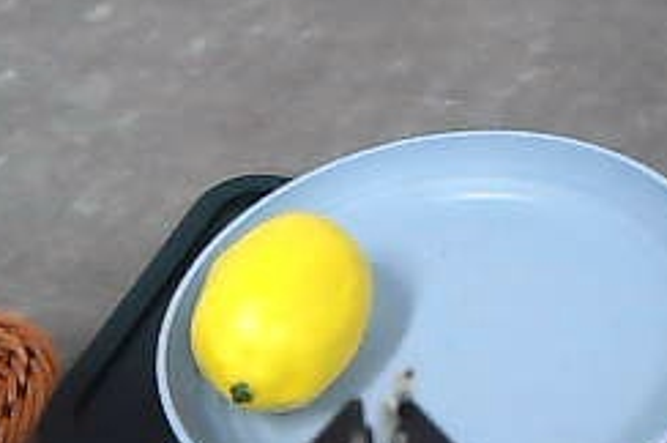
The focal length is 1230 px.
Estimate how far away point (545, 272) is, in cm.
45.3
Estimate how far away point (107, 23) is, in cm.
68.2
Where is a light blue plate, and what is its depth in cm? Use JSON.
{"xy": [556, 285], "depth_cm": 44.6}
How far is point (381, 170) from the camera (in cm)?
49.2
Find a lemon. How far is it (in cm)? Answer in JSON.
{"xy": [282, 313], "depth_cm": 39.7}
